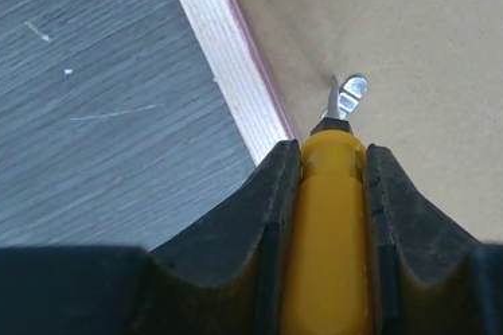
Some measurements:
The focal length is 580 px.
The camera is 20.8cm above the table.
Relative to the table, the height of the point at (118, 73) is 0.0cm.
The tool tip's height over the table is 7.4cm.
